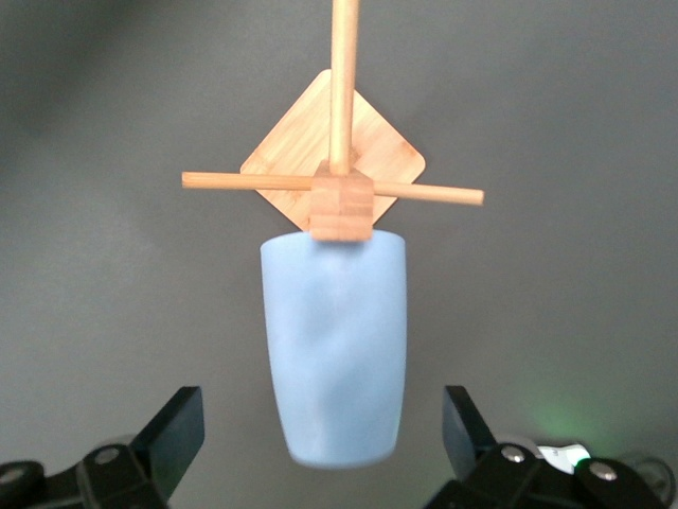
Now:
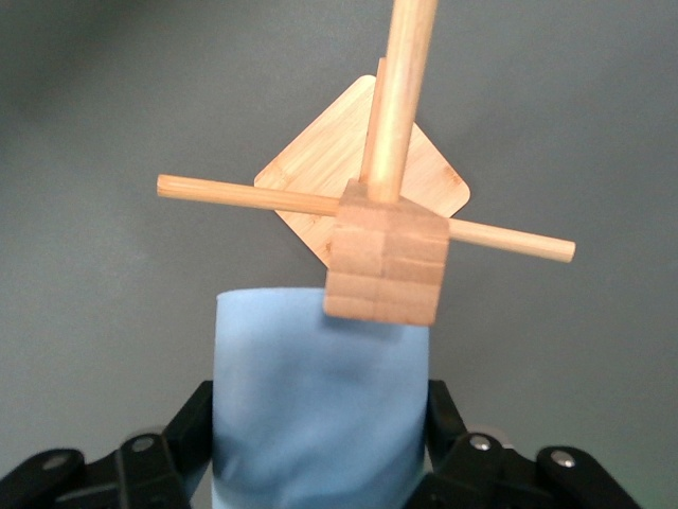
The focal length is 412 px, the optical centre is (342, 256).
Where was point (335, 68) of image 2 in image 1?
[299, 65]
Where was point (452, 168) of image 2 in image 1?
[408, 142]
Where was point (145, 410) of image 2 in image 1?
[167, 380]
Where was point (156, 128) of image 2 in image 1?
[149, 133]
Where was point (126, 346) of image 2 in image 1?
[144, 325]
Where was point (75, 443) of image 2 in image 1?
[109, 415]
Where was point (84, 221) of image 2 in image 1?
[94, 220]
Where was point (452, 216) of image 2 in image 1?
[412, 183]
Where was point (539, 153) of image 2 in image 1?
[480, 122]
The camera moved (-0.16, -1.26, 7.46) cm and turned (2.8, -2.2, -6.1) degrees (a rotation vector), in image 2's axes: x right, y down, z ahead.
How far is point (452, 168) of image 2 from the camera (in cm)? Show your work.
Match in image 1: (408, 142)
Lens distortion: small
With the camera's turn undone = (408, 142) rotated by (-2.8, 2.2, 6.1) degrees = (434, 171)
Shift in x = 434 - 452 = -18 px
Pixels from centre = 434 - 342 = 92 px
Depth = (focal length * move right - pixels from centre * move ahead) / shift = (412 * (-0.16) - 92 * 7.46) / (-18) = (-65.92 - 686.32) / (-18) = -752.24 / (-18) = 41.8 cm
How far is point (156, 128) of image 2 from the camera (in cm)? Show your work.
Match in image 1: (149, 133)
Lens distortion: small
With the camera's turn undone = (149, 133) rotated by (-2.8, 2.2, 6.1) degrees = (183, 138)
Shift in x = 183 - 156 = 27 px
Pixels from centre = 183 - 342 = -159 px
Depth = (focal length * move right - pixels from centre * move ahead) / shift = (412 * (-0.16) - (-159) * 7.46) / 27 = (-65.92 - (-1186.14)) / 27 = 1120.22 / 27 = 41.5 cm
